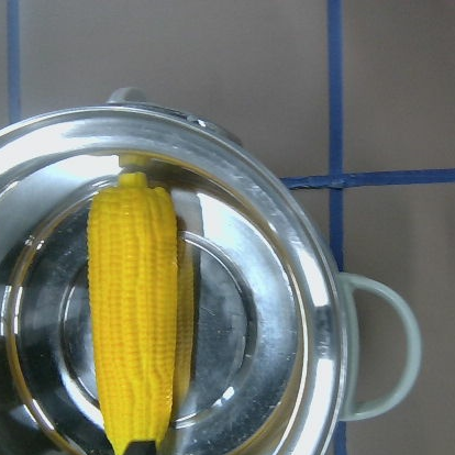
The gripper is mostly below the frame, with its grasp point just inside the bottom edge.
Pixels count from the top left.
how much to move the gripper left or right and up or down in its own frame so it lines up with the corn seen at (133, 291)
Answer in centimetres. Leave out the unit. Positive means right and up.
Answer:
[-9.2, 2.9]
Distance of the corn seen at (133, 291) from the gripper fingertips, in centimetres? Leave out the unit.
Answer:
16.4
